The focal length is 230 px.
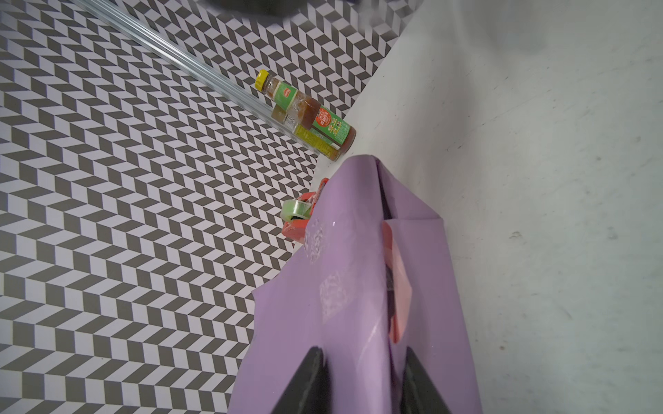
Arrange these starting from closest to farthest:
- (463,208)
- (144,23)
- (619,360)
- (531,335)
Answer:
(619,360), (531,335), (463,208), (144,23)

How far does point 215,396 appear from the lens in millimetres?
396

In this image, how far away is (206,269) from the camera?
1.532 feet

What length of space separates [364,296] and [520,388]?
81 mm

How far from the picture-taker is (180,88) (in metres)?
0.601

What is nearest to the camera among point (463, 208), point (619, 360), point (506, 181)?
point (619, 360)

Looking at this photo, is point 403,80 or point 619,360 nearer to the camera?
point 619,360

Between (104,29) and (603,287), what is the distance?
0.930 meters

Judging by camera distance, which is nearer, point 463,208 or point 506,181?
point 506,181

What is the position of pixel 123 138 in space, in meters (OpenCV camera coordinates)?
(-0.473, -0.159, 0.478)

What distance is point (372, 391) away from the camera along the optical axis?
74 millimetres

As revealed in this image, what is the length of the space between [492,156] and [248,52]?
0.705m

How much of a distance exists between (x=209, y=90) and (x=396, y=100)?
22.97 inches

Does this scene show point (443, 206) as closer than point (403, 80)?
Yes

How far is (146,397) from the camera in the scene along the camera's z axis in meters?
0.356

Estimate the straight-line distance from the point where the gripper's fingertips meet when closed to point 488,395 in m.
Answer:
0.073

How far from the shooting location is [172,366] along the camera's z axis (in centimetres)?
38.6

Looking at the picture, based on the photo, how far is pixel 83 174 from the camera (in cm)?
41.8

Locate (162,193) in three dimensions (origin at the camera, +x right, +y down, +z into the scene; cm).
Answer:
(-39.4, -5.3, 47.7)

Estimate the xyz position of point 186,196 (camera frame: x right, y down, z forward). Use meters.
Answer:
(-0.361, -0.049, 0.502)

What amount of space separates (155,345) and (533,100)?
22.47 inches

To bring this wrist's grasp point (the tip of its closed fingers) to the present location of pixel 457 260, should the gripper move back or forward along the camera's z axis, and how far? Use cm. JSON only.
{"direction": "forward", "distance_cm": 5.9}

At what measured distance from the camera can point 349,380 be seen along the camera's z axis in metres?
0.081

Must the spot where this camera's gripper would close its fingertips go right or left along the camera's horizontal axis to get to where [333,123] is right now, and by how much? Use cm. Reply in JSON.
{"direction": "left", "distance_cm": 3.6}

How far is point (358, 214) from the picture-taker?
11.5cm

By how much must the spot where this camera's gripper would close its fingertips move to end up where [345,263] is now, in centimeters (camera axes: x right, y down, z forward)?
(-0.3, -3.3, 1.3)

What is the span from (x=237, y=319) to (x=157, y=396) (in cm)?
14.3
